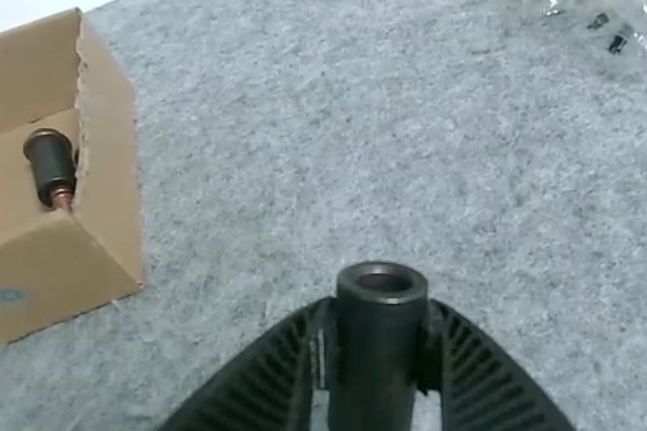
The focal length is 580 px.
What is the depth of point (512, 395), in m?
0.098
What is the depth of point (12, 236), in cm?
19.8
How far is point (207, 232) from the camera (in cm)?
25.1
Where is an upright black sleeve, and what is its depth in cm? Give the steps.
Location: (378, 346)
Opposite edges: (325, 348), (420, 363)
Size in the image = sqrt((420 - 325)^2 + (363 - 348)^2) = 96 px
Actual size: about 2.2 cm
Distance = focal length * actual size / size in the image = 580 * 2.2 / 96 = 13.3 cm
